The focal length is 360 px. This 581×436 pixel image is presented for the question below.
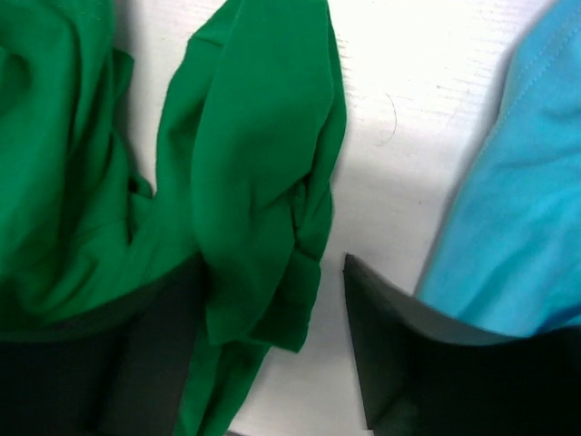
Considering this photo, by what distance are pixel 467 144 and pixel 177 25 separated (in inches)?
5.89

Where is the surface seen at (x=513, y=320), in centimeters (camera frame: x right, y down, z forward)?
(10.7, 4.6, 16.9)

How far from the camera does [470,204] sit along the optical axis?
0.163 metres

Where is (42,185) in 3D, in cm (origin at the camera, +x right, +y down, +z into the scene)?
(-10.0, -1.5, 14.1)

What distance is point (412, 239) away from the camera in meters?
0.182

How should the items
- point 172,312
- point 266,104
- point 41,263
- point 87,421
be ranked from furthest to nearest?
point 41,263, point 266,104, point 172,312, point 87,421

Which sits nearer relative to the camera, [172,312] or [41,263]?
[172,312]

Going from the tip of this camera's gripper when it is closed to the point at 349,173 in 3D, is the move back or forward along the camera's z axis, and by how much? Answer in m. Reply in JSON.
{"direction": "forward", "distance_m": 0.029}

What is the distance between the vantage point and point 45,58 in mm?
157

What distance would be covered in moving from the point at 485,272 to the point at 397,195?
0.058 meters

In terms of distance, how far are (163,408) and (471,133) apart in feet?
0.543

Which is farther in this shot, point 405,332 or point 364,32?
point 364,32

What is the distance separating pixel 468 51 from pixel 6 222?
0.667ft

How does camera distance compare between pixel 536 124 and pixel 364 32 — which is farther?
pixel 364 32

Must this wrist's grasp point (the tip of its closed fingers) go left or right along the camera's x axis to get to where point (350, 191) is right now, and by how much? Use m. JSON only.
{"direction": "right", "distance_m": 0.037}

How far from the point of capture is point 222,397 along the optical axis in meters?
0.189

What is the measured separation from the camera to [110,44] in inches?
6.24

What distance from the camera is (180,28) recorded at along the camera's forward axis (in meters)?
0.170

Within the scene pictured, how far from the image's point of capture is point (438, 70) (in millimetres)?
159

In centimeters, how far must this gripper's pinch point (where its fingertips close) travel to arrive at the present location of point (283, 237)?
1.5

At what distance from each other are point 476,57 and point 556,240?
9.1 cm

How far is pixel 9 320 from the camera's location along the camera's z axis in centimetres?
14.6

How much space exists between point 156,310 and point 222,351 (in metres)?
0.092

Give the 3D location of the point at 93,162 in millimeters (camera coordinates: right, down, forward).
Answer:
(-94, -29, 167)

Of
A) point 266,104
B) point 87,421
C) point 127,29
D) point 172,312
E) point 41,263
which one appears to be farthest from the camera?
point 127,29

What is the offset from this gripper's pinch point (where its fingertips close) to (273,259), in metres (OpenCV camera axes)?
(-0.001, -0.001, 0.005)

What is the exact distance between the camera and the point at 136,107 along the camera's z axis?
18.5cm
